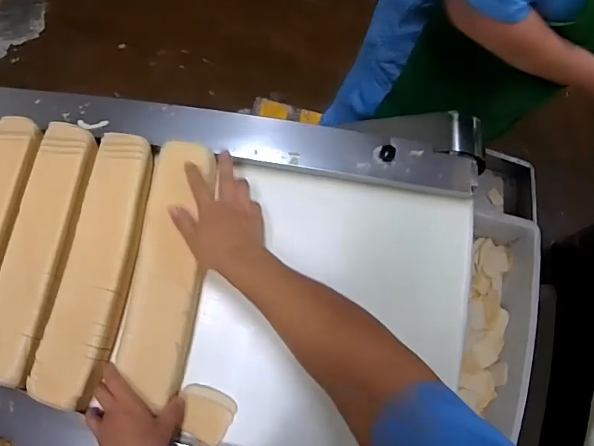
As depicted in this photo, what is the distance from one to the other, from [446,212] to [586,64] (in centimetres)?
30.9

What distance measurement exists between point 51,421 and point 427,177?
0.630 metres

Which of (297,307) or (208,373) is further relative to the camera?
(208,373)

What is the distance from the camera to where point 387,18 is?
0.794 m

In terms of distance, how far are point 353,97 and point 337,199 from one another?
399 millimetres

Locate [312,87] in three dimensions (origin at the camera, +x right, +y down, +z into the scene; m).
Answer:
(0.076, -0.545, 1.870)

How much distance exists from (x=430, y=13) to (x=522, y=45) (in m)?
0.208

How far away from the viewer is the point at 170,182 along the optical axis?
583mm

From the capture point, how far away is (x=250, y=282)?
0.497 metres

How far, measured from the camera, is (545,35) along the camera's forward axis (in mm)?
519

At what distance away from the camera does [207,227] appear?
553 millimetres

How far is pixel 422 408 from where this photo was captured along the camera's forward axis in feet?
1.078

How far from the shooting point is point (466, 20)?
526 mm

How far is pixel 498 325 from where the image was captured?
1.065m

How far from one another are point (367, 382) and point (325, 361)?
0.160ft

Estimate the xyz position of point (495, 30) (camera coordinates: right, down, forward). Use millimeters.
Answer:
(260, -225, 515)

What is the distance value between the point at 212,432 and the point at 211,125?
1.440 ft

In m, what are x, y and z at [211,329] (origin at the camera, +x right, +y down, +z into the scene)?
(-0.111, 0.144, 0.616)

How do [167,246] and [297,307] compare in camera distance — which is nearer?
[297,307]

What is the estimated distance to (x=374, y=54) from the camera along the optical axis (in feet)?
2.859
